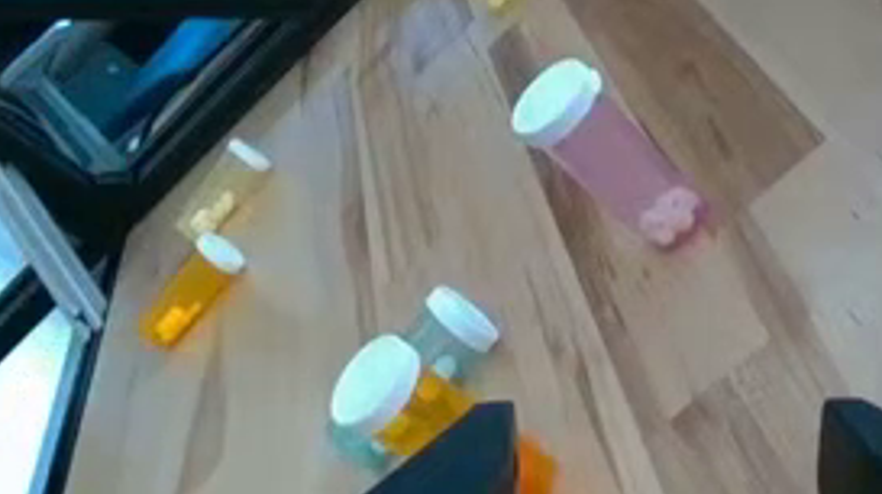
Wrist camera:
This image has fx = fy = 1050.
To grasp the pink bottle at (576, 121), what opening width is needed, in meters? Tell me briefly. About 0.023 m.
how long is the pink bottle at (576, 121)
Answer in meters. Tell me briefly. Probably 0.066 m.
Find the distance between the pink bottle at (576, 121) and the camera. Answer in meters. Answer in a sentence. That's 0.284 m.
